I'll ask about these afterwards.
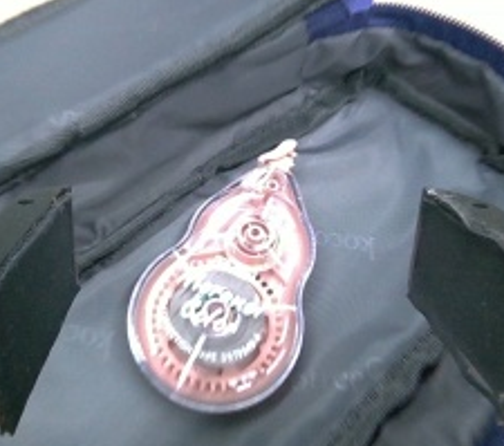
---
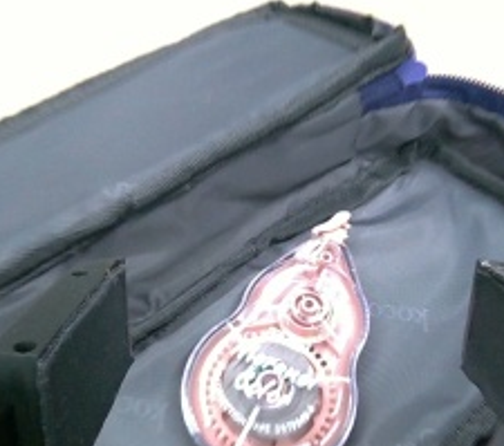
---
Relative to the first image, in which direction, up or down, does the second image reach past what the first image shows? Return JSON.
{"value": "up"}
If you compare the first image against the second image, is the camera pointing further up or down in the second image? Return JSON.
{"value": "up"}
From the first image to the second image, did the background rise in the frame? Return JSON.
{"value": "no"}
